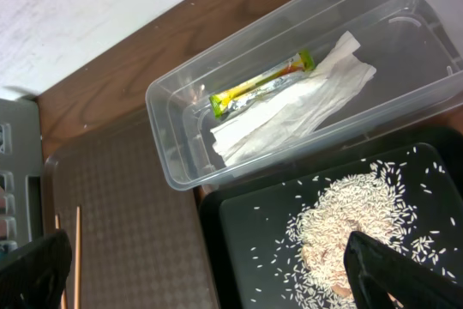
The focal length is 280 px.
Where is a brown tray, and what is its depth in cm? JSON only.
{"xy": [144, 262], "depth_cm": 40.0}
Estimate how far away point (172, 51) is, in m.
0.446
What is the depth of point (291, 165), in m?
0.335
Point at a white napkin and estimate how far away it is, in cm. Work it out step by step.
Position in the image: (281, 118)
Edges: (222, 158), (358, 60)
Size in pixels = √((358 − 222)² + (158 − 60)²) = 168 px
Real size ≈ 19.4 cm
Distance = focal length × real size ÷ size in pixels = 280 × 19.4 ÷ 168 = 32.3 cm
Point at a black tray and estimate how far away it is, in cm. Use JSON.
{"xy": [237, 230], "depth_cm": 35.5}
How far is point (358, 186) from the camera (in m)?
0.305
